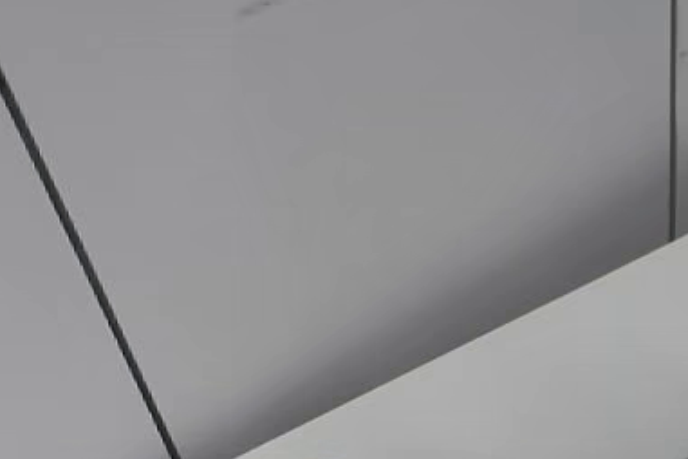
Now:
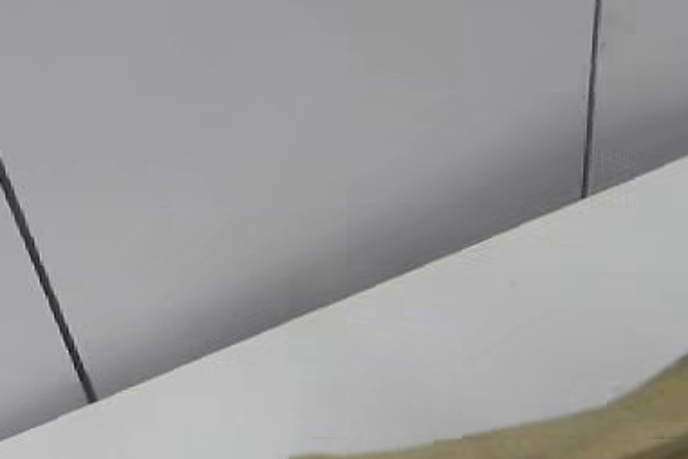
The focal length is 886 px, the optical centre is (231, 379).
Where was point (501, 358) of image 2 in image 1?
[584, 424]
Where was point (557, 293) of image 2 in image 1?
[637, 352]
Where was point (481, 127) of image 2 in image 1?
[544, 185]
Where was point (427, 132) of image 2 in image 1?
[489, 196]
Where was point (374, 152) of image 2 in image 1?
[437, 220]
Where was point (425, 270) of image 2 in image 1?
[497, 332]
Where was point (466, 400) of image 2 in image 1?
out of view
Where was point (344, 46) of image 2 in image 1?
[400, 123]
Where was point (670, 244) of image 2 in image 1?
out of view
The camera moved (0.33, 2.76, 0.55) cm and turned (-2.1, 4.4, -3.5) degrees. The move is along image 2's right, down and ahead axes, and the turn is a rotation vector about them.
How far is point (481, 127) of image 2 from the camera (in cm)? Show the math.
Same point in image 1: (544, 185)
Lens distortion: small
With the camera's turn undone = (544, 185) rotated by (2.1, -4.4, 3.5) degrees = (484, 173)
Shift in y = 173 - 127 = 46 px
Pixels from centre = 173 - 379 = -206 px
Depth = (focal length × move down - pixels from centre × move ahead) / shift = (886 × 2.76 - (-206) × 0.55) / 46 = (2445.36 - (-113.3)) / 46 = 2558.66 / 46 = 55.6 cm
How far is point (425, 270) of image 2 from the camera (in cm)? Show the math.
Same point in image 1: (497, 332)
Lens distortion: small
With the camera's turn undone = (497, 332) rotated by (2.1, -4.4, 3.5) degrees = (428, 315)
Shift in y = 315 - 270 = 45 px
Pixels from centre = 315 - 379 = -64 px
Depth = (focal length × move down - pixels from centre × move ahead) / shift = (886 × 2.76 - (-64) × 0.55) / 45 = (2445.36 - (-35.2)) / 45 = 2480.56 / 45 = 55.1 cm
